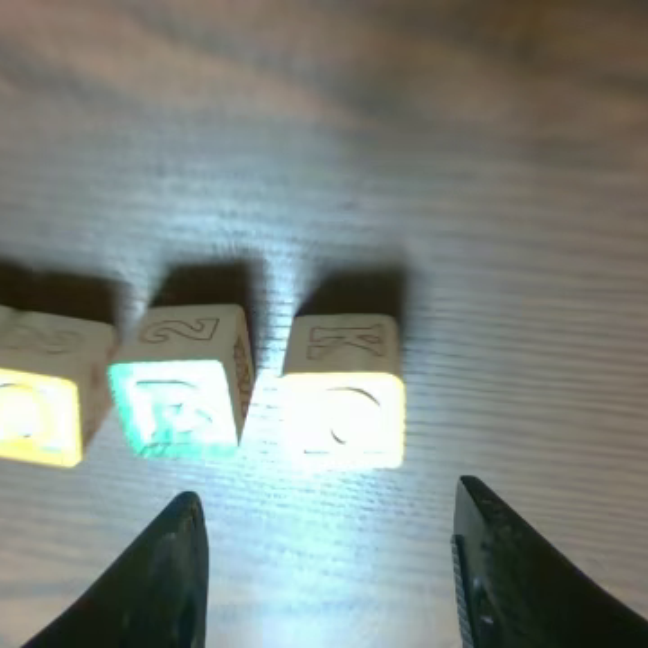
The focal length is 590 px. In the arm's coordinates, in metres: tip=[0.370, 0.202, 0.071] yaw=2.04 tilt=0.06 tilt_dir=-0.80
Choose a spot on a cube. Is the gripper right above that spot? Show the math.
Cube: at (342, 384)
Spot straight below the gripper: (329, 365)
Offset right in the picture ≈ 0.004 m
Offset up in the picture ≈ -0.003 m
Picture right, in the arm's axes = (cos(yaw), sin(yaw)) = (cos(2.04), sin(2.04)) = (-0.452, 0.892)
Picture up, in the arm's axes = (-sin(yaw), cos(yaw)) = (-0.892, -0.452)
Move = offset right · picture right + offset up · picture up = 0.004 · (-0.452, 0.892) + (-0.003) · (-0.892, -0.452) = (0.001, 0.005) m
New position = tip + move = (0.370, 0.202) + (0.001, 0.005) = (0.371, 0.207) m
Distance to move = √(0.001² + 0.005²) = 0.005 m
Lined up (within 0.02 m)? 0.005 < 0.02, so yes
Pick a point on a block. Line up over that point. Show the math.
Block: at (182, 368)
Spot straight below the gripper: (329, 365)
Offset right in the picture ≈ -0.036 m
Offset up in the picture ≈ 0.000 m
Picture right, in the arm's axes = (cos(yaw), sin(yaw)) = (cos(2.04), sin(2.04)) = (-0.452, 0.892)
Picture up, in the arm's axes = (-sin(yaw), cos(yaw)) = (-0.892, -0.452)
Move = offset right · picture right + offset up · picture up = -0.036 · (-0.452, 0.892) + 0.000 · (-0.892, -0.452) = (0.016, -0.032) m
New position = tip + move = (0.370, 0.202) + (0.016, -0.032) = (0.386, 0.170) m
Distance to move = √(0.016² + (-0.032)²) = 0.036 m
Lined up before moving (within 0.02 m)? 0.036 ≥ 0.02, so no
